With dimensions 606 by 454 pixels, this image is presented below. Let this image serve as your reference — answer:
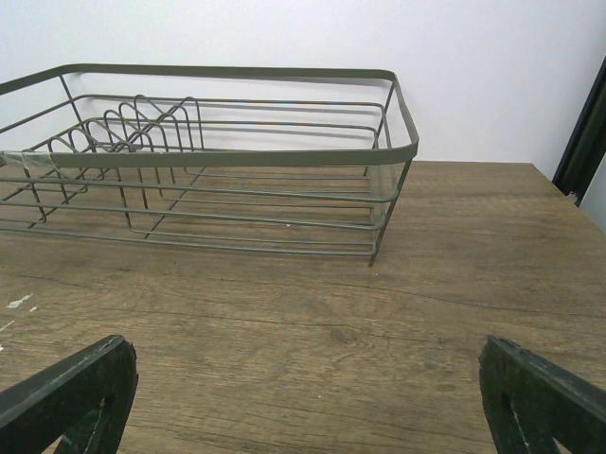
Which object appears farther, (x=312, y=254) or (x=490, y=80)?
(x=490, y=80)

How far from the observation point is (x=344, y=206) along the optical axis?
0.39 metres

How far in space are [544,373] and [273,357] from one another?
0.18 metres

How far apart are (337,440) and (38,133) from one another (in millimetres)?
560

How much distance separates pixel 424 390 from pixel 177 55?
0.43 meters

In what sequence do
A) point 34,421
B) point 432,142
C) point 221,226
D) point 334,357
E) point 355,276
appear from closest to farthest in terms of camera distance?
point 34,421 → point 334,357 → point 355,276 → point 221,226 → point 432,142

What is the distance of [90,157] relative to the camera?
9.38 inches

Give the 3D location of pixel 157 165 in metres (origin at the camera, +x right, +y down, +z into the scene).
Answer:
(-0.095, -0.041, 0.243)

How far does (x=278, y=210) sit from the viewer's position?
386mm

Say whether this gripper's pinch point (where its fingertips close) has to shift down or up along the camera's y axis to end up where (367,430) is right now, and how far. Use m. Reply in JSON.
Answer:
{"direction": "down", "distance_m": 0.075}

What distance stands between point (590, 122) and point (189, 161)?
460 mm

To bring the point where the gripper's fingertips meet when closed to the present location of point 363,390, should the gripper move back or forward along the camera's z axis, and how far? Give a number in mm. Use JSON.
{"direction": "forward", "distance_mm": 121}

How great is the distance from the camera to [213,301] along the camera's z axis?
278 mm

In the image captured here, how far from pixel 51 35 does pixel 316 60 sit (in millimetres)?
319

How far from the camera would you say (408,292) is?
0.929 feet

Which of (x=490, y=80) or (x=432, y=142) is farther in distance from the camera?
(x=432, y=142)

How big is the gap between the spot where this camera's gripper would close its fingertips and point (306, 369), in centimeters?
14.4

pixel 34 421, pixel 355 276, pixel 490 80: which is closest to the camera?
pixel 34 421

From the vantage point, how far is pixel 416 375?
22.4cm

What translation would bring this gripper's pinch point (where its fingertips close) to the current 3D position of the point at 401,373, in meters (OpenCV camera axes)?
(0.060, 0.055, 0.131)

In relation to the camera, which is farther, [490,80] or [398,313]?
[490,80]

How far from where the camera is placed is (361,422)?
20.0cm

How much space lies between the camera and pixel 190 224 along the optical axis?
1.203 feet

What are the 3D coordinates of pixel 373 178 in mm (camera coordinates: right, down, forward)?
(88, -59, 448)

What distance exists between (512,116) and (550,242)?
18.9 centimetres

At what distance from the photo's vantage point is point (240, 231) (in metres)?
0.36

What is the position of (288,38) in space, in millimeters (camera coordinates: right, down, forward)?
(-15, -215, 418)
